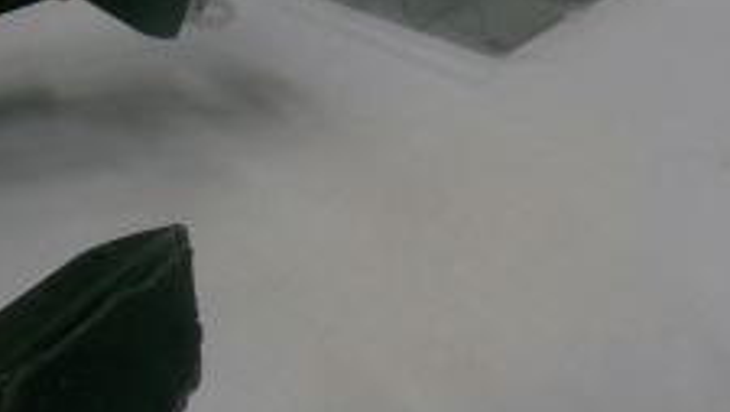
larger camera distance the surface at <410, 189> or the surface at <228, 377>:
the surface at <410, 189>
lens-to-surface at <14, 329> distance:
70 mm
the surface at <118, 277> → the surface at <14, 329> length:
11 mm
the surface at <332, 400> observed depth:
194 mm
